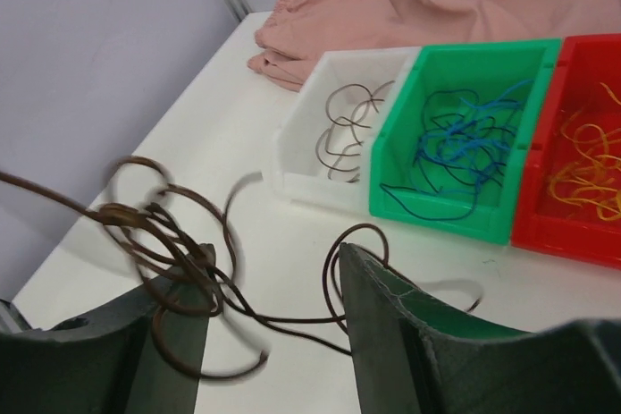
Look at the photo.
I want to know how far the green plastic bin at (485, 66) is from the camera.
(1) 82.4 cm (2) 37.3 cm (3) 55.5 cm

2

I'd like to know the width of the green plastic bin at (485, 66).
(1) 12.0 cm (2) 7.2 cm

1

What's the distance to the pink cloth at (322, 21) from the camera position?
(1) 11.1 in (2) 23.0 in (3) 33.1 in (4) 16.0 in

2

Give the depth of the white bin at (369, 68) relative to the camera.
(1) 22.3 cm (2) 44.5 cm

2

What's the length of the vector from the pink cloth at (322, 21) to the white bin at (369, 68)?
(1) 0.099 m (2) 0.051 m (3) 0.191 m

3

